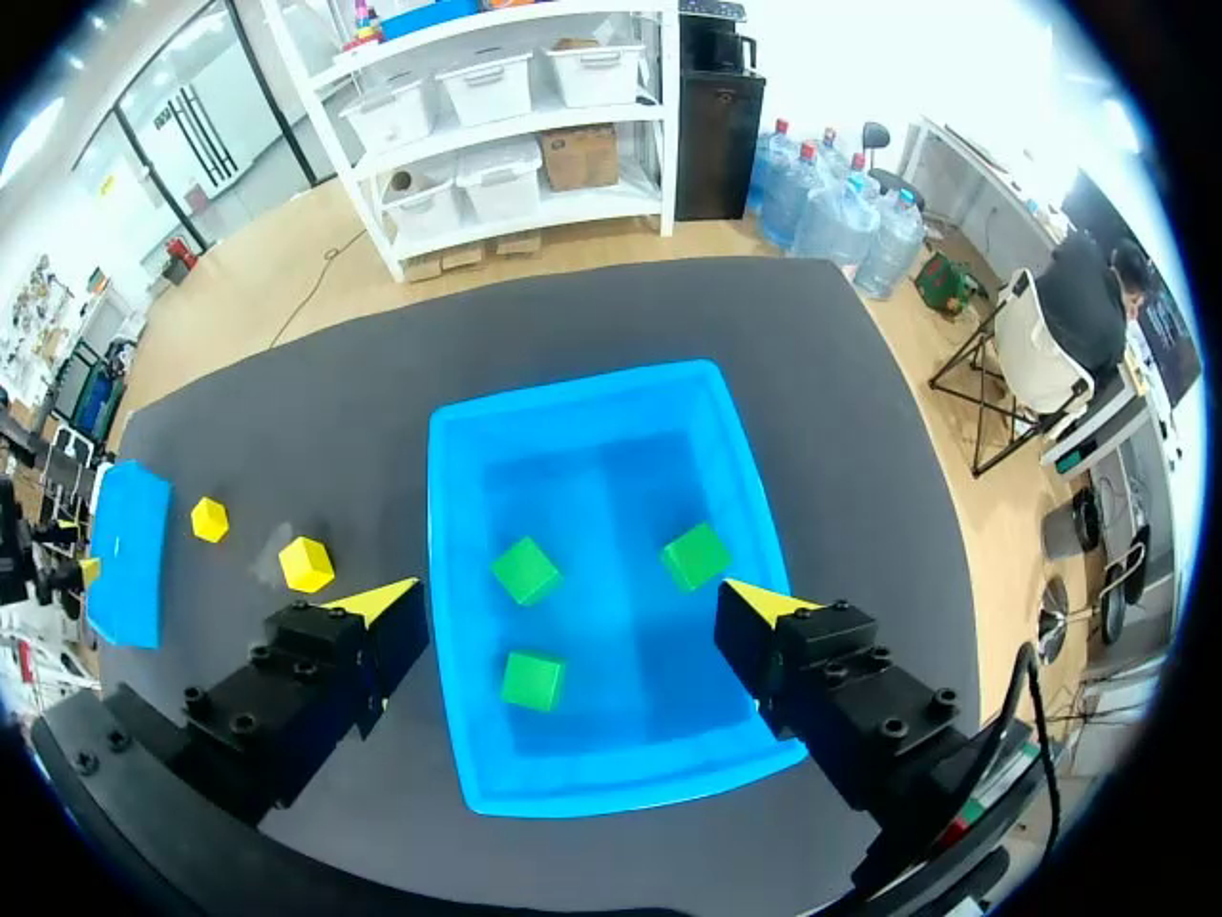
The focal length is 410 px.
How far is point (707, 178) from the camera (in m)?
1.246
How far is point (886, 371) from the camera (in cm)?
29.2
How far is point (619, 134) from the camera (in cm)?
127.4
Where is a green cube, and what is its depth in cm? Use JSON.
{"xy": [697, 554], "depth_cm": 21.0}
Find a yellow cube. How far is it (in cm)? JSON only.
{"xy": [308, 568], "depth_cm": 23.2}
